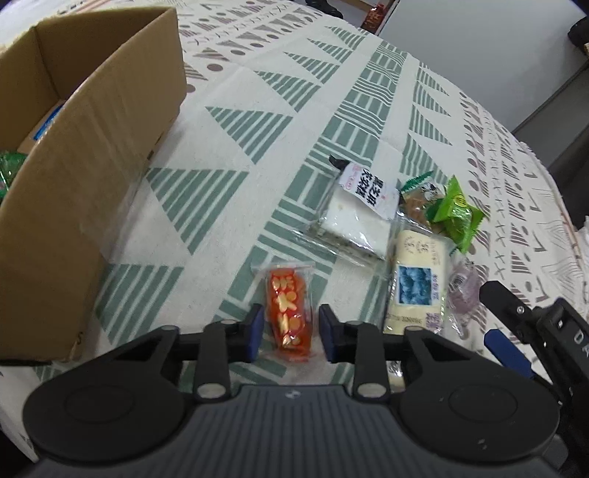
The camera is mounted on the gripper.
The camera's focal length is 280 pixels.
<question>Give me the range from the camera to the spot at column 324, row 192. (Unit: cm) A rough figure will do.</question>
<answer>20cm</answer>
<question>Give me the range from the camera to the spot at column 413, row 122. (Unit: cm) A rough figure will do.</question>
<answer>29cm</answer>
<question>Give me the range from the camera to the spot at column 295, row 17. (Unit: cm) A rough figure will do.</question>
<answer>35cm</answer>
